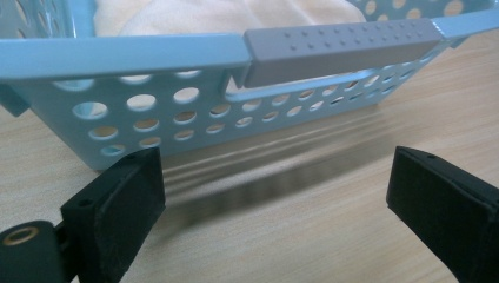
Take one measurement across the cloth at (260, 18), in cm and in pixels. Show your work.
True size ≈ 17.7 cm
Edge pixels: (95, 18), (364, 18)
Size in the image = 364 - 95 = 269 px
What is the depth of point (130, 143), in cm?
10.7
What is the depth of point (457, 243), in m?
0.068
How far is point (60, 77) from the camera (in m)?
0.052
